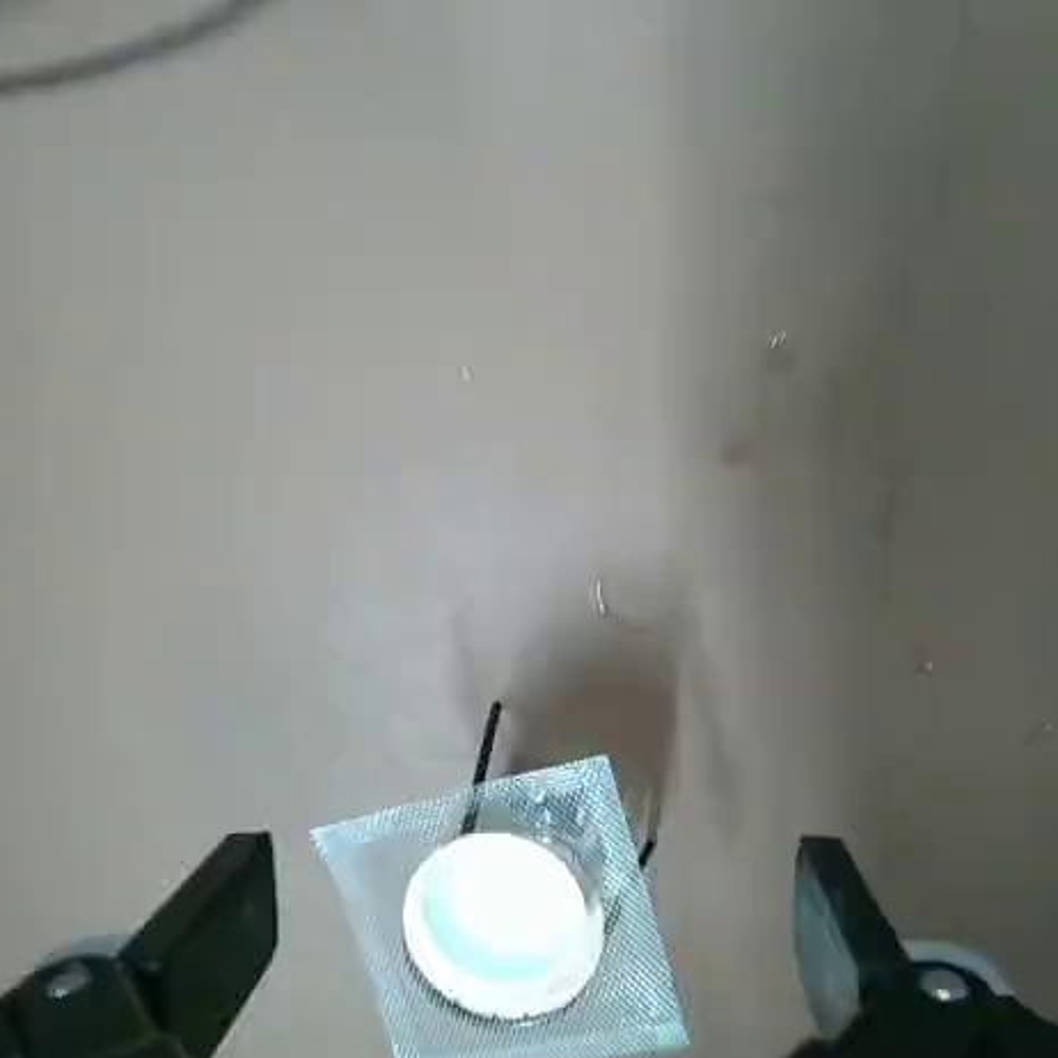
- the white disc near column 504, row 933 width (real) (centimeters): 8.2
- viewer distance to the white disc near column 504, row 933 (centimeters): 35.4
